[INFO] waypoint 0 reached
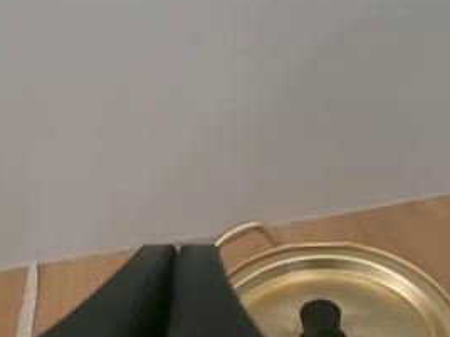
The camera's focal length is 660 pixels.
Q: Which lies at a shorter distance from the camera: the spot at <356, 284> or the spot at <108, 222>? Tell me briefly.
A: The spot at <356, 284> is in front.
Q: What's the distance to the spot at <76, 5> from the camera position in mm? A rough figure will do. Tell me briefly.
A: Roughly 453 mm from the viewpoint.
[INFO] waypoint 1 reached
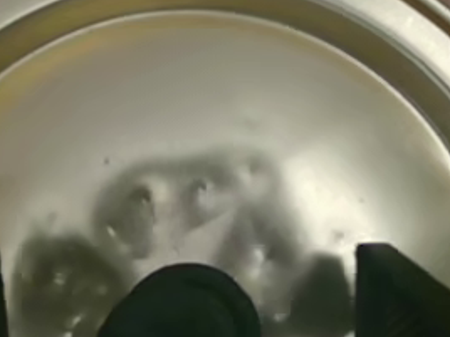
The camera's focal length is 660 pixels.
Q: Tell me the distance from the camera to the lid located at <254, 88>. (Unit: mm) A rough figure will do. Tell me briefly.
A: I'd estimate 138 mm.
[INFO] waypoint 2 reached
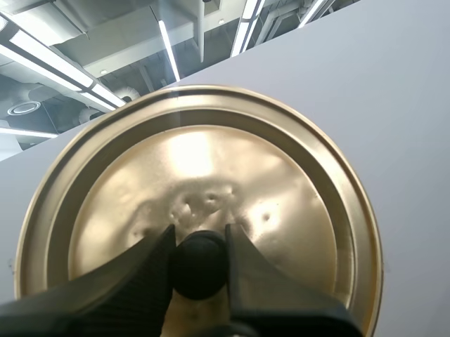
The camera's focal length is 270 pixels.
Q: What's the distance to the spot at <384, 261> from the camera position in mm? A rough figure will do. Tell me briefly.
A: It's roughly 414 mm from the lens.
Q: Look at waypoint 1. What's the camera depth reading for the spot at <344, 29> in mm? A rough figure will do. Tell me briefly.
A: Somewhere near 138 mm.
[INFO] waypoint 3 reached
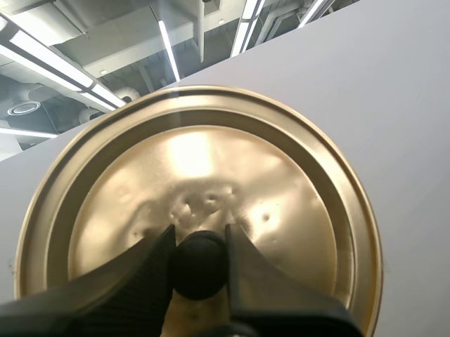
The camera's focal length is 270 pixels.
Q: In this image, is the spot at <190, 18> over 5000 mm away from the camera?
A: nope
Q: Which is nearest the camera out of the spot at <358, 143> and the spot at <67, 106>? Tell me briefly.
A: Pretty sure it's the spot at <358, 143>.
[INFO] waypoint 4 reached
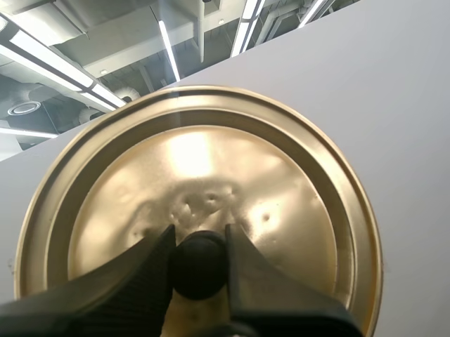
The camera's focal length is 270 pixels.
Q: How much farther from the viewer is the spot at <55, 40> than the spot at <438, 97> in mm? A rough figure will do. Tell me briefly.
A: The spot at <55, 40> sits 1328 mm further back.
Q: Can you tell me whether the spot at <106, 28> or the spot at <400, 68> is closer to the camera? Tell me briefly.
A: Pretty sure it's the spot at <400, 68>.
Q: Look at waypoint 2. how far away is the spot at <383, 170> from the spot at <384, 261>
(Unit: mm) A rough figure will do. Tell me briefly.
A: Best guess: 139 mm.
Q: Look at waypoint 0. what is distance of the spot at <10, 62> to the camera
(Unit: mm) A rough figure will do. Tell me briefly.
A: I'd estimate 474 mm.
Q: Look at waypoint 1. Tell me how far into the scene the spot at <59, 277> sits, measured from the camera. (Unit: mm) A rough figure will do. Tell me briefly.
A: Around 135 mm.
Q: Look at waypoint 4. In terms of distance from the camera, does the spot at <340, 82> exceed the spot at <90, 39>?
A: nope
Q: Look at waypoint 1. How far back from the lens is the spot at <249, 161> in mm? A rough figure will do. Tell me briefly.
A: Close to 135 mm.
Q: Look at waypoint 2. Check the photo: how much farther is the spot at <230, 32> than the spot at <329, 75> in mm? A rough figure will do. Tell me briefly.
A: By about 2263 mm.
